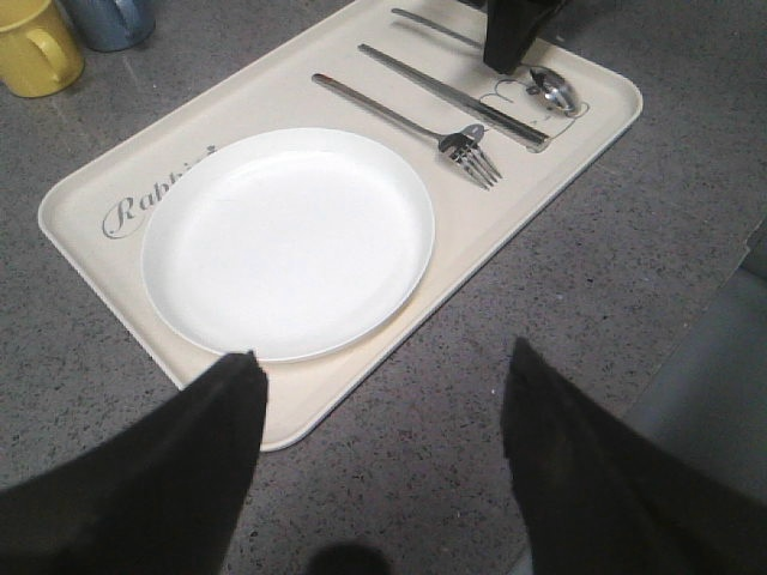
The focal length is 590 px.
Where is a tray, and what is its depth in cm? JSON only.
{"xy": [97, 210], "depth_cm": 41.6}
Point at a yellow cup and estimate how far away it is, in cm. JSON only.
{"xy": [41, 59], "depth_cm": 47.0}
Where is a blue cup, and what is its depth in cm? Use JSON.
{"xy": [110, 24], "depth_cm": 50.8}
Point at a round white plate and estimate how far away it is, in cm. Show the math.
Pixel: (285, 246)
Edge pixels: (147, 291), (428, 198)
Size in pixels = √((428 - 147)² + (291 - 198)²) = 296 px
Actual size ≈ 18.1 cm
Depth = focal length × actual size / size in pixels = 590 × 18.1 / 296 = 36.1 cm
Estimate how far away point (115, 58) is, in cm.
52.8
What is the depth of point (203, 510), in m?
0.090
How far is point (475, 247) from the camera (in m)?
0.376
